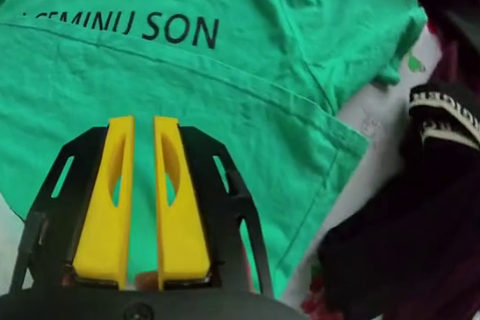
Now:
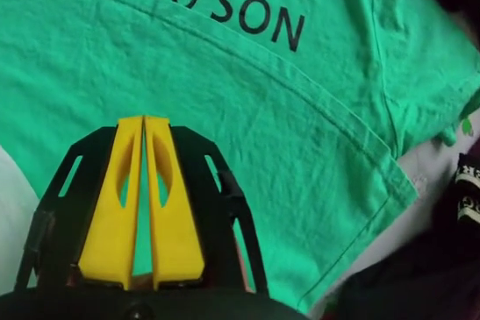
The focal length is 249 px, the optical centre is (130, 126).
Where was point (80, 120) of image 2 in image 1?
[51, 135]
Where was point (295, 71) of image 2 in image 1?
[215, 63]
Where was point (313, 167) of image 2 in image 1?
[249, 138]
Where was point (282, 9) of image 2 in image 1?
[199, 18]
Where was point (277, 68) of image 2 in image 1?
[199, 64]
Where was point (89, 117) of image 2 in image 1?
[58, 131]
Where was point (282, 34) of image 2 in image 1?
[201, 37]
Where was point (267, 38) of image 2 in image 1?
[188, 43]
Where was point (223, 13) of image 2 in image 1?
[151, 32]
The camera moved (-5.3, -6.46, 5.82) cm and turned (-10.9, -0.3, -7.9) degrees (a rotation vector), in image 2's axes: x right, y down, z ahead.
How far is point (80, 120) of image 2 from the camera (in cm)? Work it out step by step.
In image 1: (51, 135)
Lens distortion: small
Corrected for the turn = (51, 135) rotated by (10.9, 0.3, 7.9) degrees = (54, 76)
Disparity in y = 76 − 120 = -44 px
Pixels from centre = 76 − 126 = -50 px
Depth = (focal length × move down − pixels from centre × move ahead) ÷ disparity = (249 × (-6.46) − (-50) × 5.82) ÷ (-44) = (-1608.54 − (-291)) ÷ (-44) = -1317.54 ÷ (-44) = 29.9 cm
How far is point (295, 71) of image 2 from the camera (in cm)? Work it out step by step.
In image 1: (215, 63)
Lens distortion: too large to triangulate
Depth ≈ 23.8 cm
